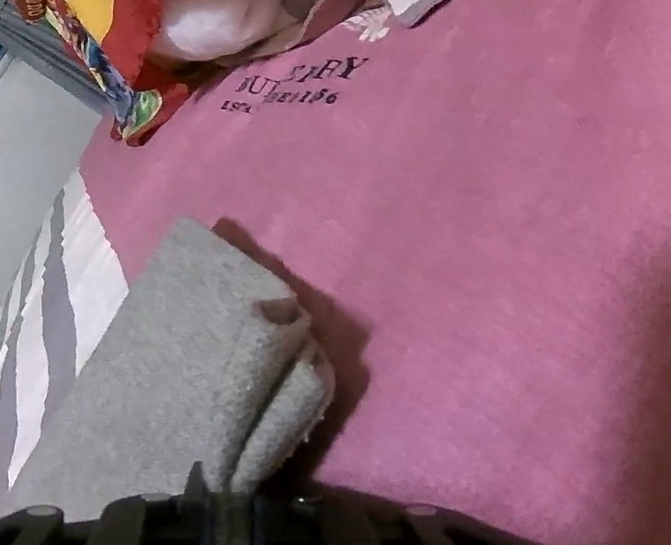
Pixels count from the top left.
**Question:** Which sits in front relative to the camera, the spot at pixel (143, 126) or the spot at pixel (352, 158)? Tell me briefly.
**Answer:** the spot at pixel (352, 158)

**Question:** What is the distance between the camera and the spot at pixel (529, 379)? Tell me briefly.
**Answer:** Maybe 10.1 cm.

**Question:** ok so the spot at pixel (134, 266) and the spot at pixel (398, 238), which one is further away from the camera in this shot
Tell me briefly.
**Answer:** the spot at pixel (134, 266)

